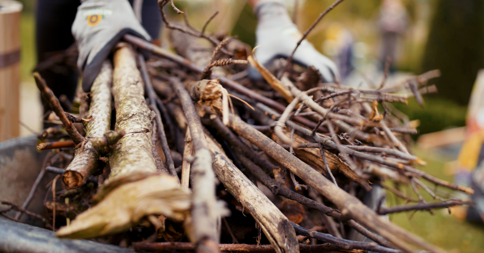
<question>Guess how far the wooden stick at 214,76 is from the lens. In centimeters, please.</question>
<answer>Around 53.3 centimeters.</answer>
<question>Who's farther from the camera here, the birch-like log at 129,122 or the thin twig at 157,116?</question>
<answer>The thin twig is deeper.</answer>
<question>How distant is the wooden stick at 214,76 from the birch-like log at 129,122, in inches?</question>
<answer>Around 7.8 inches.</answer>
